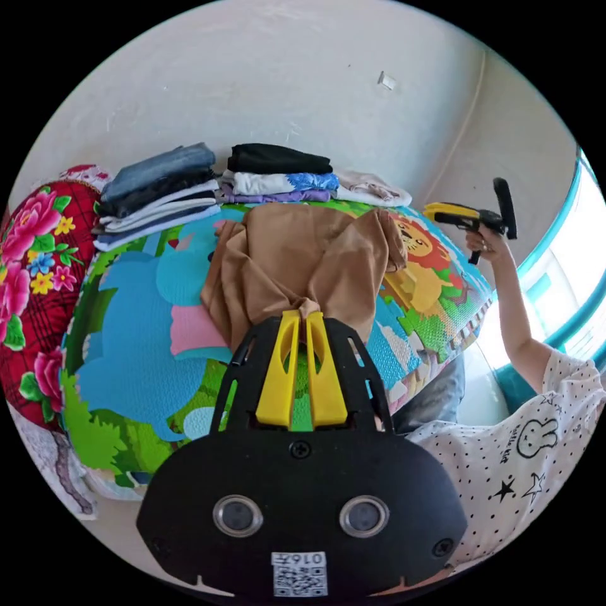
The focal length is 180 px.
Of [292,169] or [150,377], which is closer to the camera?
[150,377]

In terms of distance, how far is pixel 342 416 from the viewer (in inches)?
2.37

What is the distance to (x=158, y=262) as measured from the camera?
13.67 inches

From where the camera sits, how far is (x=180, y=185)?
1.204 ft

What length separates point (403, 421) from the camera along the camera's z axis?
50.5 centimetres

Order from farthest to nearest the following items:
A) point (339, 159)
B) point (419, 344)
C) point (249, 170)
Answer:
point (339, 159)
point (249, 170)
point (419, 344)

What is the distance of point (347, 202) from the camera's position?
0.719m

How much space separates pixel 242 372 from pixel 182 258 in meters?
0.427

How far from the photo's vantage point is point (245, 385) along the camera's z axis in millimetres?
71

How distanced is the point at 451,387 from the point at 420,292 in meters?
0.386

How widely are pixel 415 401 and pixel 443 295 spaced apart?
386 millimetres

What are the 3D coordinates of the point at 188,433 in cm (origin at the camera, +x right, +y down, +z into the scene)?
(-17.1, 18.5, 18.8)

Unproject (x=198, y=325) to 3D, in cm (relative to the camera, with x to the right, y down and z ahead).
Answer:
(-19.1, 3.1, 28.7)

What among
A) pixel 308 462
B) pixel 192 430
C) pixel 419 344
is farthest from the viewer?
pixel 419 344

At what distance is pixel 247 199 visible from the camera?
0.550m

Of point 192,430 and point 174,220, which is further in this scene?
point 174,220

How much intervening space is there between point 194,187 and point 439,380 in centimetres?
103.6

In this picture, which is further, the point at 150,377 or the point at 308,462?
the point at 150,377

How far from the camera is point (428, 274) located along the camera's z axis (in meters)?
0.500

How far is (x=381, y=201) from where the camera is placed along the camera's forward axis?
2.451 ft

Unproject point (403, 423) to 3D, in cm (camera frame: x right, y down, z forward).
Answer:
(35.3, 41.2, 49.5)

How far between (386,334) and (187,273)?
0.457 meters
